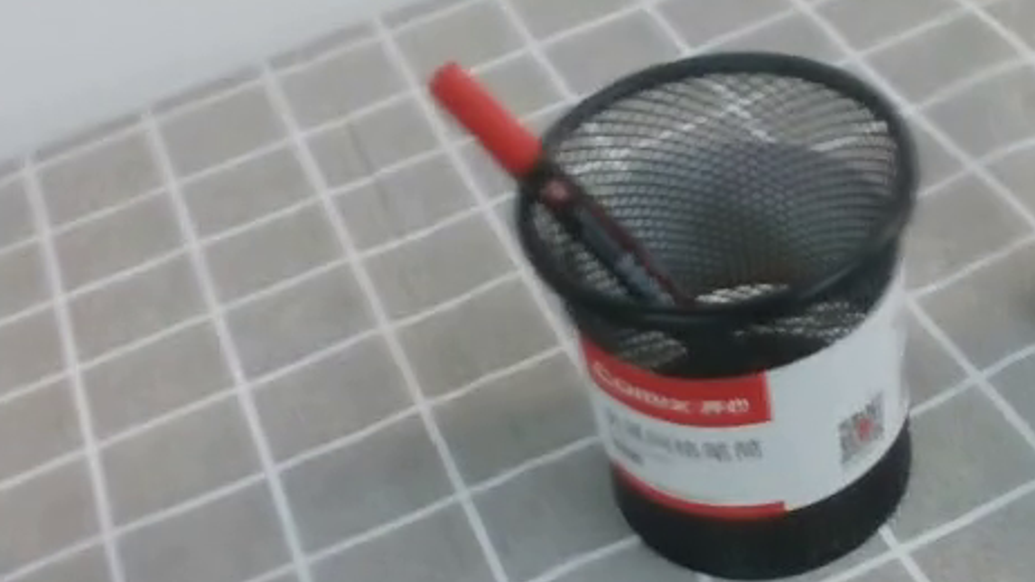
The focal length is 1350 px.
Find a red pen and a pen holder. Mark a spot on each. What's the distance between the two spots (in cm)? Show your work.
Red pen: pixel (500, 130), depth ~ 29.2 cm
Pen holder: pixel (729, 325), depth ~ 28.5 cm
Offset across the image ~ 6.5 cm
Depth offset = 29.2 - 28.5 = 0.7 cm
Straight-line distance = sqrt(offset across the image**2 + depth offset**2) = sqrt(6.5**2 + 0.7**2) = 6.5 cm
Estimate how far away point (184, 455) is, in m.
0.418
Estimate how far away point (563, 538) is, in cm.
37.4
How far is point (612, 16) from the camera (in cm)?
52.8
